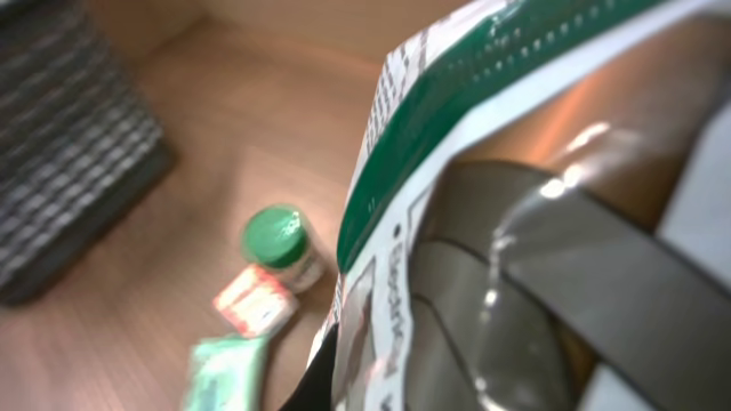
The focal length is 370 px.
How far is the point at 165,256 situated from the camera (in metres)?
0.49

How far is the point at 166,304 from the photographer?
450mm

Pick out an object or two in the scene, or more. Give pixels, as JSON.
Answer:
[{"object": "green-and-white foil bag", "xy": [458, 109]}]

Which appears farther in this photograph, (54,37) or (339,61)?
(339,61)

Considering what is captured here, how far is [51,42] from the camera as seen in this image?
15.94 inches

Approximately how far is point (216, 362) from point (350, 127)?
1.192 ft

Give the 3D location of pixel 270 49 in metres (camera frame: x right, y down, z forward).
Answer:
(-0.185, -0.311, 0.742)

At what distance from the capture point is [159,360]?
41.1 cm

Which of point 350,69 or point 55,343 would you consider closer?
point 55,343

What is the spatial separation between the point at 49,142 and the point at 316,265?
35.7 cm

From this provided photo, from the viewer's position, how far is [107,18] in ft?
2.46

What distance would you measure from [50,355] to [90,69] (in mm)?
350

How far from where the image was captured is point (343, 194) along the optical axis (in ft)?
1.62

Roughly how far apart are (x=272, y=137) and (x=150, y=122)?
0.18 m

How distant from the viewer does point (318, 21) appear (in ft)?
2.19

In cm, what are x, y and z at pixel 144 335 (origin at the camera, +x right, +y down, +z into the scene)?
(-25.6, 15.4, 43.2)

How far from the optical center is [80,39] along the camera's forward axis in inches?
16.87
